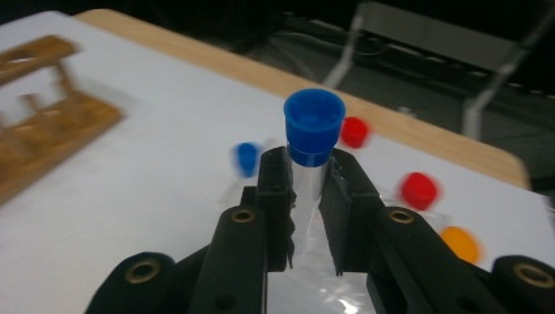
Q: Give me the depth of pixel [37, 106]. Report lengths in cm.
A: 25.3 cm.
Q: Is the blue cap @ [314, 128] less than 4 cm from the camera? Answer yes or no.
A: No.
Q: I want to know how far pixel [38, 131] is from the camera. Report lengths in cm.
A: 29.3 cm.
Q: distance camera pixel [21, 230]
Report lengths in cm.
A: 23.9 cm.
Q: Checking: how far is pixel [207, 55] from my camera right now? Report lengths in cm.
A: 50.0 cm.
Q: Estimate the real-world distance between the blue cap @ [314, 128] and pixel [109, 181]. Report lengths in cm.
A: 28.1 cm.
